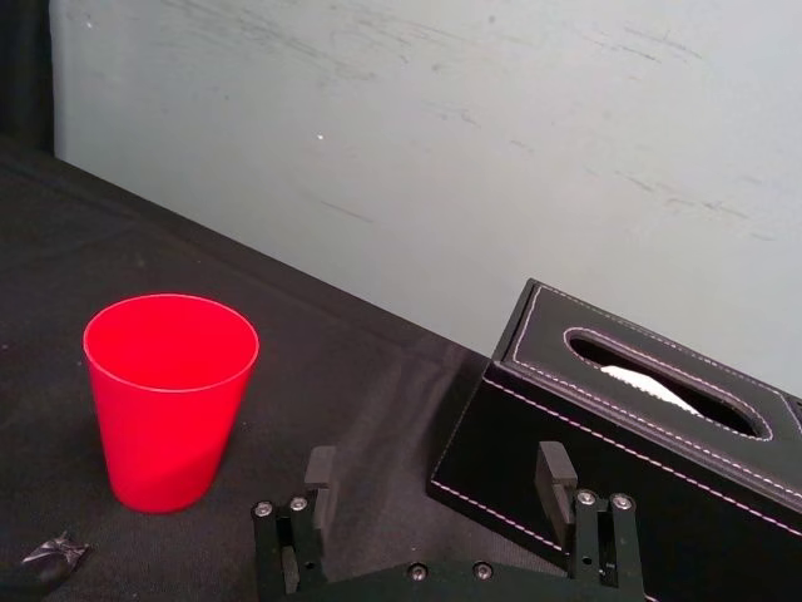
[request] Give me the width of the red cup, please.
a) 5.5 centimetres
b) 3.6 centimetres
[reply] a) 5.5 centimetres
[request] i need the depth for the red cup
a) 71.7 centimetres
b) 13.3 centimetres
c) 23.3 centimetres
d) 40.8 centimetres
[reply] c) 23.3 centimetres
